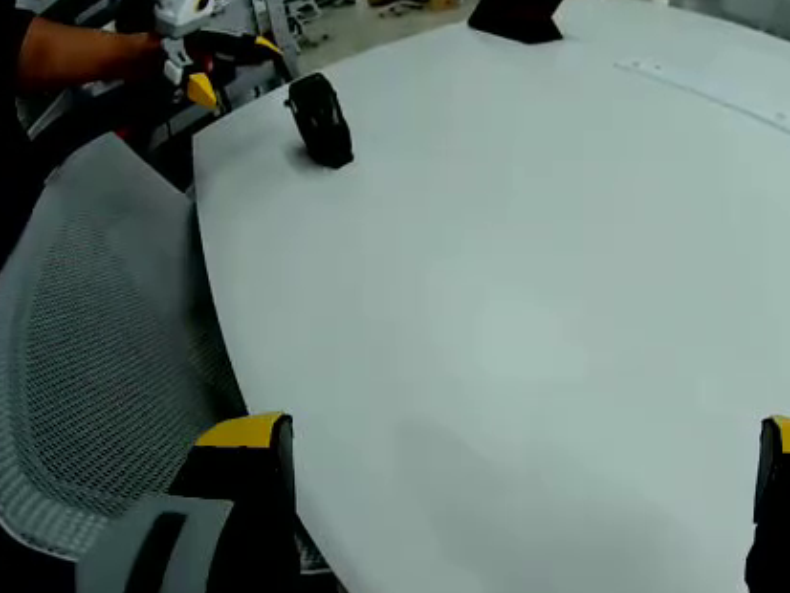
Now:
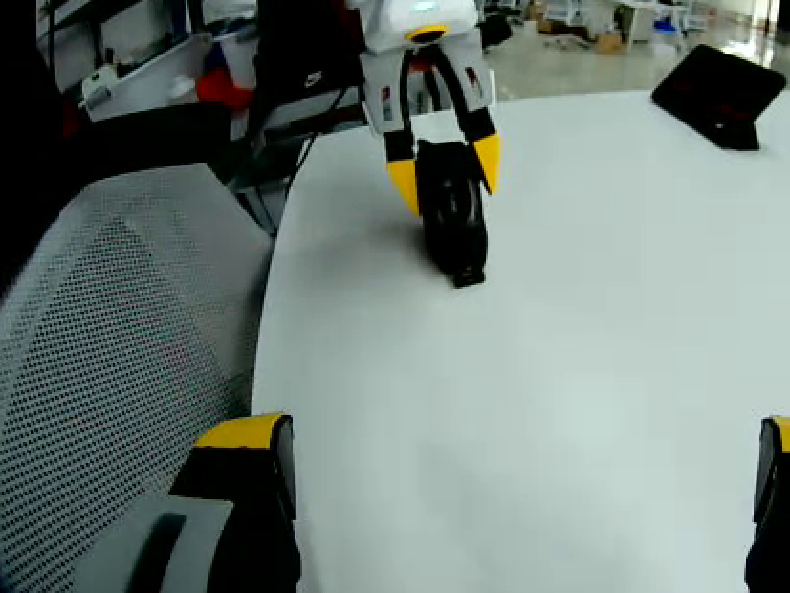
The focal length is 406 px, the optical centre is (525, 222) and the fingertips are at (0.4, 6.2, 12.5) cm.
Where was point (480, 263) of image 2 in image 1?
[349, 150]
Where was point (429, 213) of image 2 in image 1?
[306, 126]
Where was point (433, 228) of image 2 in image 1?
[310, 134]
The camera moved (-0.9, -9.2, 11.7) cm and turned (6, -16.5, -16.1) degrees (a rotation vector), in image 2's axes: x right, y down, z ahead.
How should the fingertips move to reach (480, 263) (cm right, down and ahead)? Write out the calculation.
Match in image 1: (349, 150)
Lens distortion: too large to triangulate
Estimated depth ≈ 30.1 cm
Right of the camera = (x - centre x) · depth / focal length = (480 - 525) · 30.1 / 406 = -3.3 cm
Down from the camera = (y - centre y) · depth / focal length = (263 - 222) · 30.1 / 406 = 3.0 cm
Offset = (right, down, depth) - fingertips = (-3.3, 3.0, 30.1) - (0.4, 6.2, 12.5) = (-3.7, -3.2, 17.6) cm
Would the fingertips close on that exact spot? no
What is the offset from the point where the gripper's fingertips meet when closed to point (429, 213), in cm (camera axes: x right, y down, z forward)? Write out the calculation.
Match in image 1: (306, 126)
Lens distortion: too large to triangulate
Estimated depth ≈ 29.0 cm
Right of the camera ≈ -7.0 cm
Down from the camera ≈ -0.7 cm
Offset = (right, down, depth) - fingertips = (-7.0, -0.7, 29.0) - (0.4, 6.2, 12.5) = (-7.4, -6.9, 16.5) cm
Would the fingertips close on that exact spot? no
